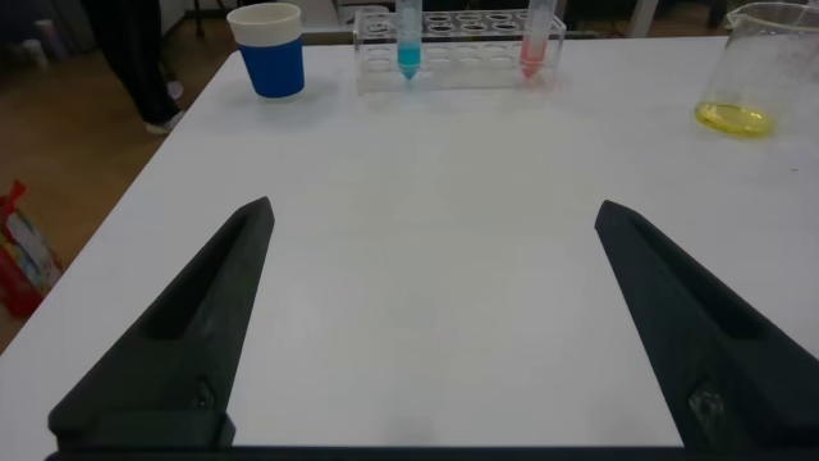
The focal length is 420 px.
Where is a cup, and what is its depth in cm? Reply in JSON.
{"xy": [271, 77], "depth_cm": 46.5}
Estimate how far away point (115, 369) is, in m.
0.086
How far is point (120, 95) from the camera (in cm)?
215.9
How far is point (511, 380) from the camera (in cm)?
23.5
